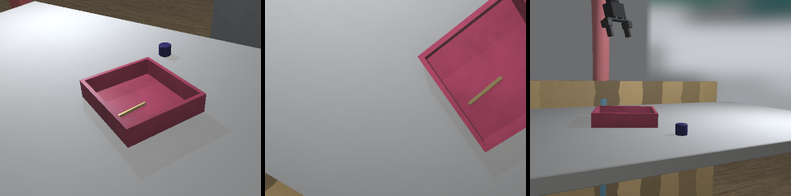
How far away does the tray seen at column 507, row 55 sit from the point where this was shot? Round it. Say it as you would aloud.
thirteen inches
Can you see whether the surface at column 266, row 137 or the surface at column 448, row 172 is farther from the camera?
the surface at column 266, row 137
How far is the surface at column 451, row 187 located from the tray seen at column 507, row 55? Round it. Say it as you would aloud.
ten inches
What is the depth value of the surface at column 309, row 23? Round it. Say it as you would aloud.
sixteen inches
Could you tell me how far apart the surface at column 309, row 23 and the surface at column 350, row 145 really are? Round it. Say it as you would aloud.
eight inches
